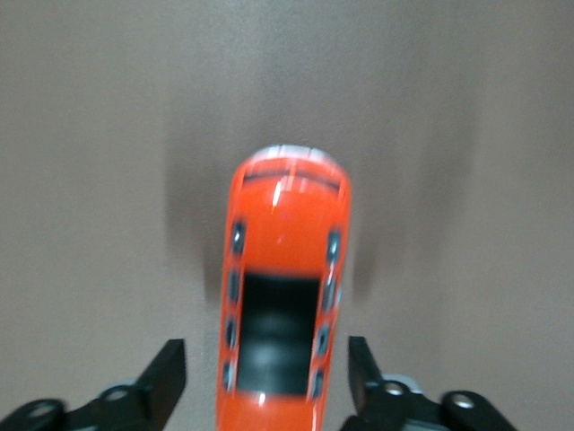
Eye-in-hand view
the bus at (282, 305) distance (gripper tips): 1.5 inches
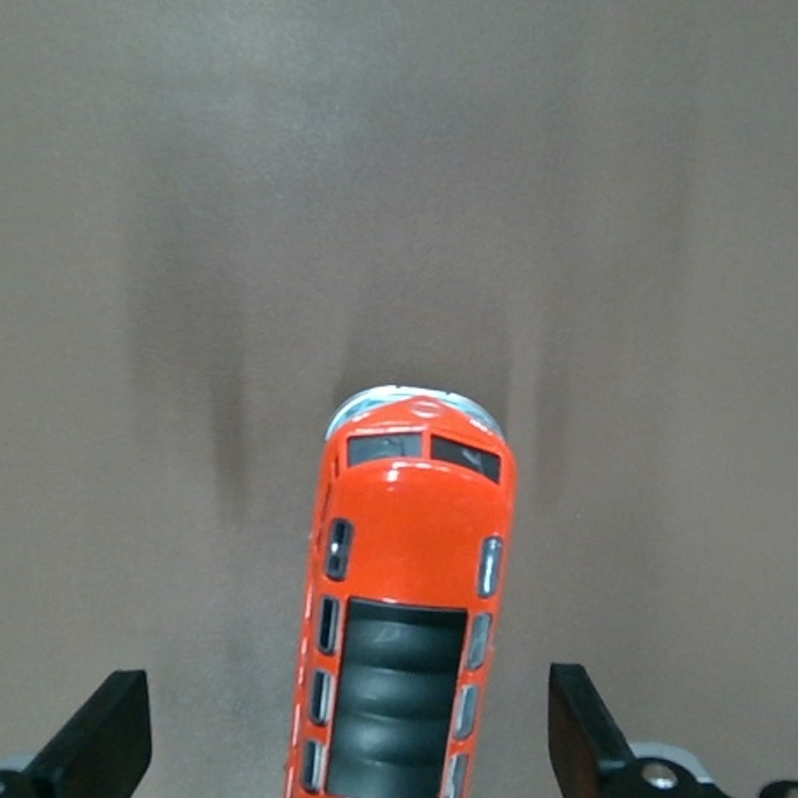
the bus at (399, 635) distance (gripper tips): 0.9 inches
